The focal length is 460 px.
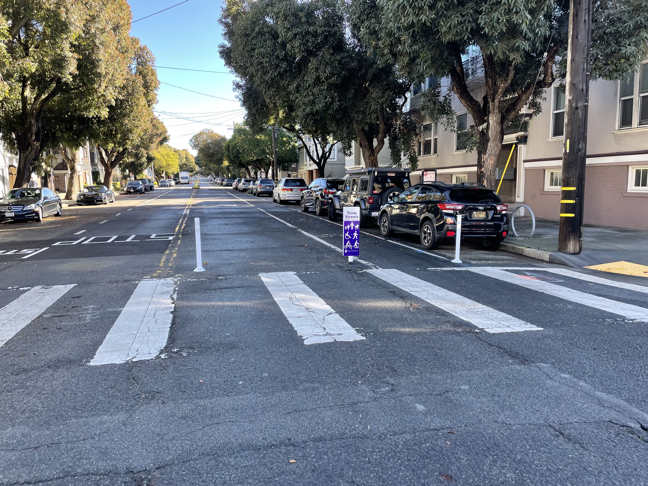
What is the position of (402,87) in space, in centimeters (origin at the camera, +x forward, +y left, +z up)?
(1948, -329, 656)

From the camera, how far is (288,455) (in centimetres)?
296

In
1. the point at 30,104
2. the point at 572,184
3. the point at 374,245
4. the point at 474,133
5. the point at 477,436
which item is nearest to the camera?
the point at 477,436

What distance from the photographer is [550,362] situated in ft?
14.4

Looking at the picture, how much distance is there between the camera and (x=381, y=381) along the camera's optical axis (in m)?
4.00

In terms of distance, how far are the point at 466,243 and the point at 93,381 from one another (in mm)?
10484

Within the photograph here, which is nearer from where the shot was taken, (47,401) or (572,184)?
(47,401)

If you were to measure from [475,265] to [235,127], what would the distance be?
54954mm

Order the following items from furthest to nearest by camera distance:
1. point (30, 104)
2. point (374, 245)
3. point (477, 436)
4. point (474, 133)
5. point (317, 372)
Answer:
point (30, 104), point (474, 133), point (374, 245), point (317, 372), point (477, 436)

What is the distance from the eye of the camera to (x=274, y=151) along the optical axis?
152 ft

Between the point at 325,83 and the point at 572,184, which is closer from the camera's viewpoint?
the point at 572,184

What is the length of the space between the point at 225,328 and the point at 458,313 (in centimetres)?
294

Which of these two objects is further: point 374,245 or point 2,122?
point 2,122

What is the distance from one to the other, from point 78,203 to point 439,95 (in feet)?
85.7

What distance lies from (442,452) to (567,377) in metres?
1.78

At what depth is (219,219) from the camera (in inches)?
760

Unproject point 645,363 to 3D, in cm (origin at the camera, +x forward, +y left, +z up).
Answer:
(438, -304, -114)

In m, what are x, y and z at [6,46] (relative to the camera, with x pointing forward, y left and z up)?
(15.56, 10.67, 6.61)

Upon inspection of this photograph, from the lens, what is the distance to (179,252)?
1102cm

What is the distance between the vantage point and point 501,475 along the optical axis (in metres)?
2.76

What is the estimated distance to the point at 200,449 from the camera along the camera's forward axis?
3023 mm

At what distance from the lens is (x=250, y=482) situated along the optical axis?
8.87 ft

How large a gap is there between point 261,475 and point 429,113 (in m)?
14.9
